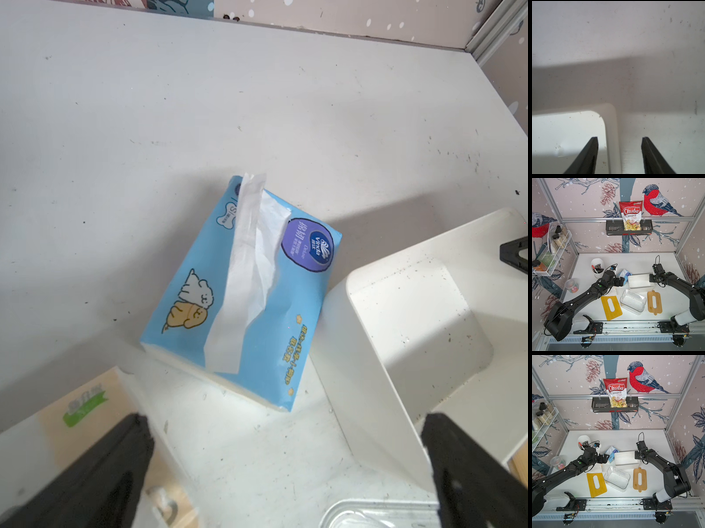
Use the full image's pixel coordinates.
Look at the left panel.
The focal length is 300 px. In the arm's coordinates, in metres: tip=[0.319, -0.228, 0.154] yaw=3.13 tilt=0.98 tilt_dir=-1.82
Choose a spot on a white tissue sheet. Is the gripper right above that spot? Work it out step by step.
White tissue sheet: pixel (243, 274)
Spot straight below the gripper: (225, 423)
Error right in the picture ≈ -0.009 m, ignoring height (the point only appears right of the landing spot because of the viewpoint)
Error up in the picture ≈ 0.069 m
Picture right, in the arm's axes = (cos(yaw), sin(yaw)) = (cos(3.13), sin(3.13)) = (-1.000, 0.012)
Picture up, in the arm's axes = (-sin(yaw), cos(yaw)) = (-0.012, -1.000)
Move = error right × picture right + error up × picture up = -0.009 × (-1.000, 0.012) + 0.069 × (-0.012, -1.000) = (0.008, -0.069) m
New position = tip + move = (0.319, -0.228) + (0.008, -0.069) = (0.327, -0.297) m
Length of the move = √(0.008² + (-0.069)²) = 0.069 m
Lined up (within 0.02 m)? 0.069 ≥ 0.02, so no
